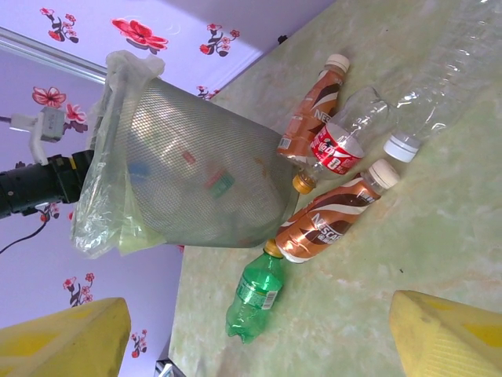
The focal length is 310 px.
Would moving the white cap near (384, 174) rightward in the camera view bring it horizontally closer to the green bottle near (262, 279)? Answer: No
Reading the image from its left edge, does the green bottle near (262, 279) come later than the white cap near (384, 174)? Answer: No
